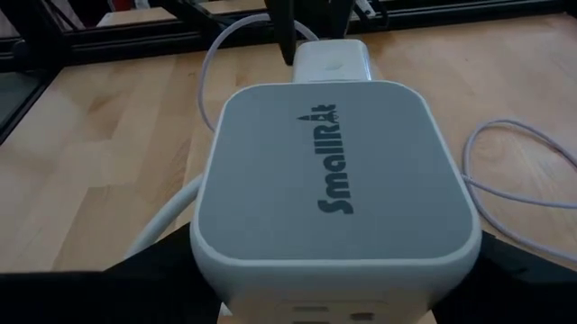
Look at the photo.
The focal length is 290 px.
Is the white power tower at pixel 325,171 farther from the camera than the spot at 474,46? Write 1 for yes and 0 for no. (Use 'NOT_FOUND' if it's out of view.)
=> 0
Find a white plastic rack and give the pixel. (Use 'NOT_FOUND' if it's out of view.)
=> NOT_FOUND
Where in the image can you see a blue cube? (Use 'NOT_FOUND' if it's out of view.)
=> NOT_FOUND
